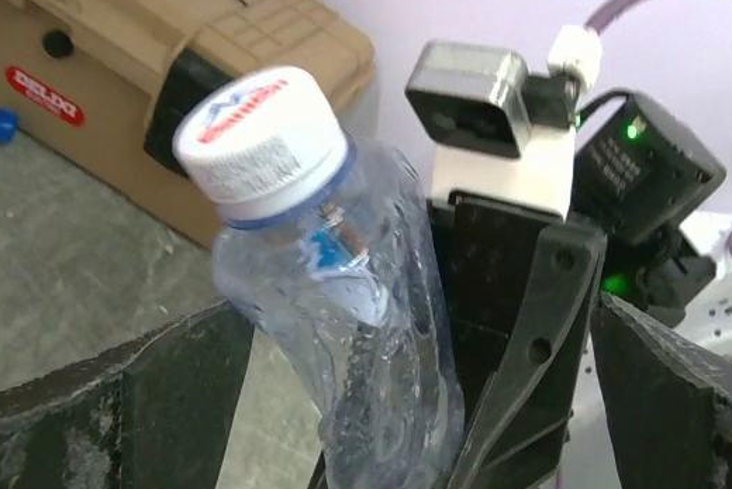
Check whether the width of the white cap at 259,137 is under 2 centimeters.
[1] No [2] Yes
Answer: 1
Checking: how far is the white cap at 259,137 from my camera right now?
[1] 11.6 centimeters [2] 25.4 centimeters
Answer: 1
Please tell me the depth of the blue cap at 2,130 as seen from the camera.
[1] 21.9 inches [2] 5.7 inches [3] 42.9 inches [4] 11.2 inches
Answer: 1
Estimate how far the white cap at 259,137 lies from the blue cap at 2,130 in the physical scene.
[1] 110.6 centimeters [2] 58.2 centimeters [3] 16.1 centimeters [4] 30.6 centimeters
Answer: 2
